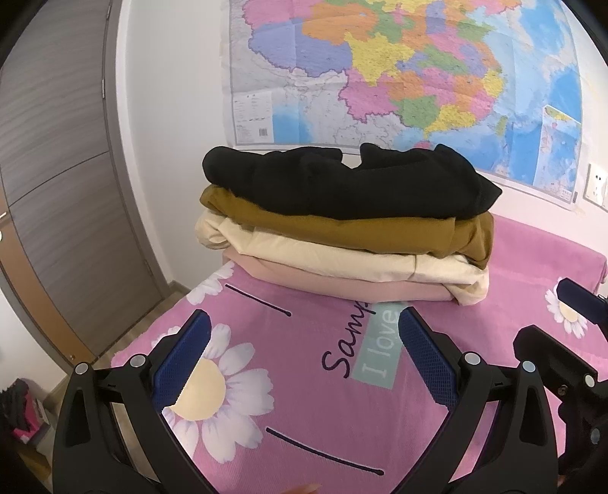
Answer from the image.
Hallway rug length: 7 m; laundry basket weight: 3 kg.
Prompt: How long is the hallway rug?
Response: 7 m long.

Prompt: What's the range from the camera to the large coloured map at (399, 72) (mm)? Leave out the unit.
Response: 344

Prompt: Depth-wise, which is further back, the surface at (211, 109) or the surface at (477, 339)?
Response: surface at (211, 109)

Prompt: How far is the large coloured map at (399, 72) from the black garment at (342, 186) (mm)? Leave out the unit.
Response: 332

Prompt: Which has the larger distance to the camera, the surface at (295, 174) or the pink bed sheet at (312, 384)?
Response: surface at (295, 174)

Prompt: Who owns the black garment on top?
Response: The photo can't tell that.

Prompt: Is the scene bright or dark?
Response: Bright and evenly lit.

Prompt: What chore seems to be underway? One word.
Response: Folding

